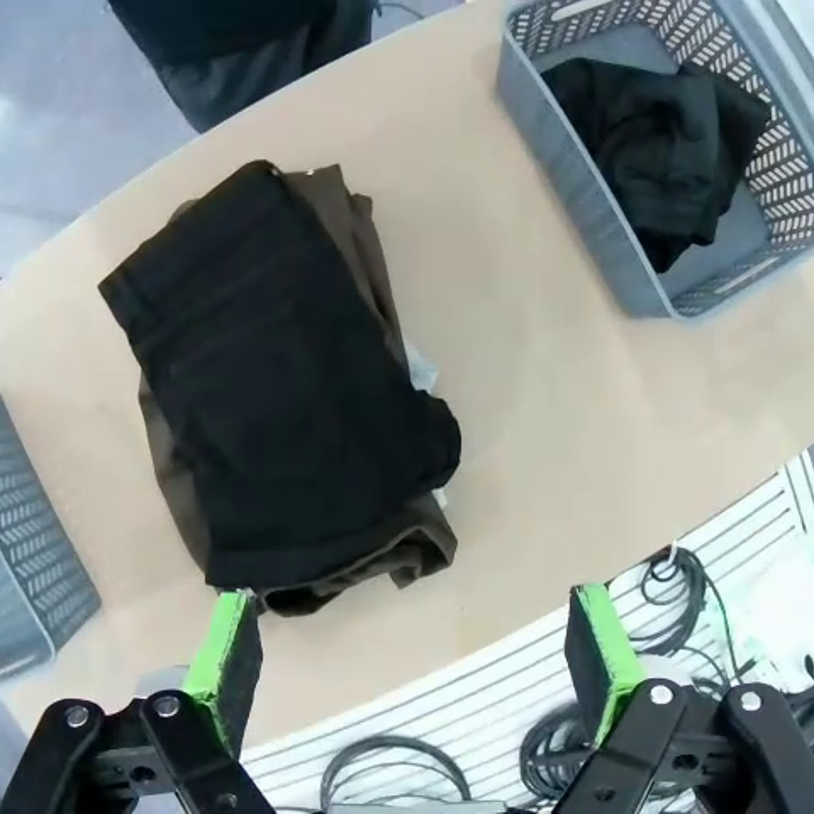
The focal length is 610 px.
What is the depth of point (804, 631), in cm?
62.0
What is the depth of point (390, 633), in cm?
60.0
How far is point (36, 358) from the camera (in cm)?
57.8
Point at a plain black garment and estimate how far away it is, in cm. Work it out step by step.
Pixel: (282, 382)
Endpoints: (153, 239), (367, 553)
Size in the image = sqrt((367 - 153)^2 + (553 - 239)^2) = 380 px
Physical size: about 31.2 cm
Distance from the camera = focal length * physical size / size in the image = 610 * 31.2 / 380 = 50.1 cm
